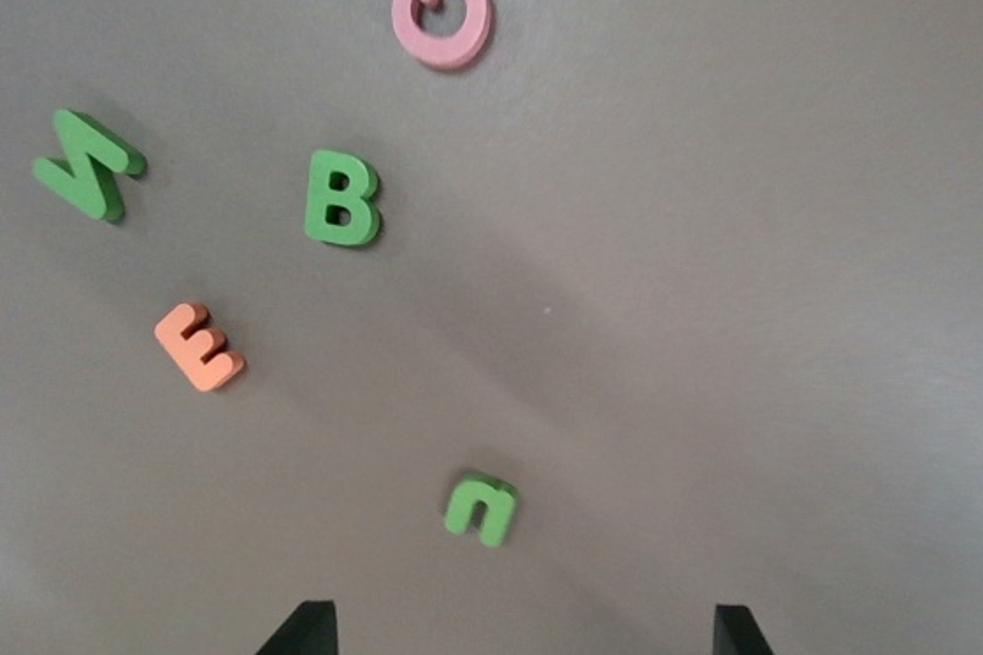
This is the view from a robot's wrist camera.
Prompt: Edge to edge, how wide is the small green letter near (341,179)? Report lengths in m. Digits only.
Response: 0.022

